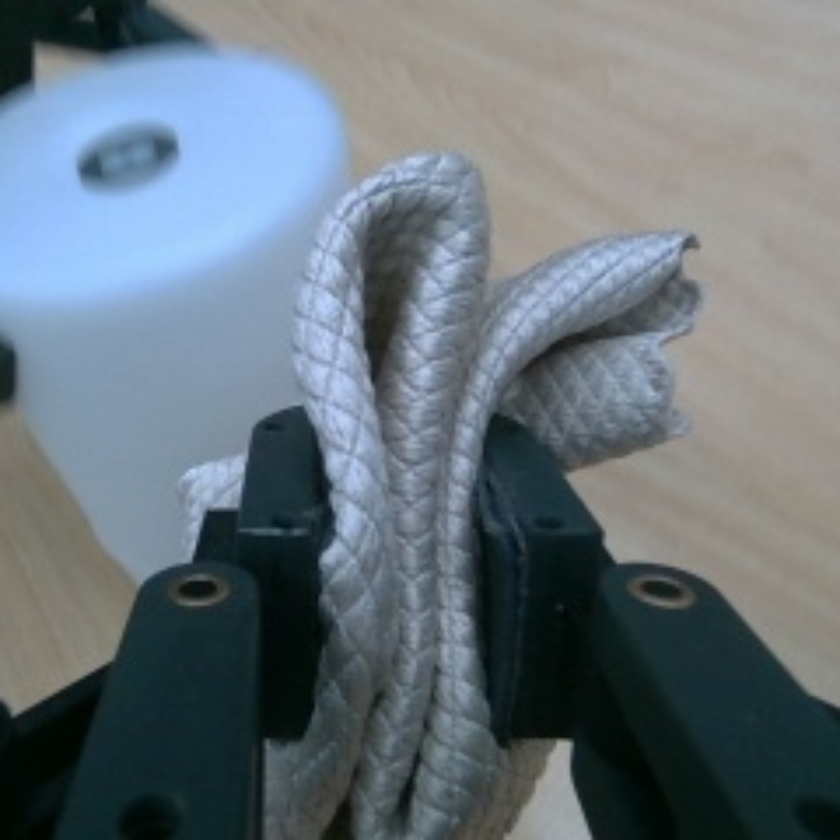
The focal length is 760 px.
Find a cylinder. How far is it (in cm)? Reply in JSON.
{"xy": [117, 264], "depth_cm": 12.0}
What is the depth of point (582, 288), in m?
0.091
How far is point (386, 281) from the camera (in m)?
0.090
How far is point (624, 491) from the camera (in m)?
0.215
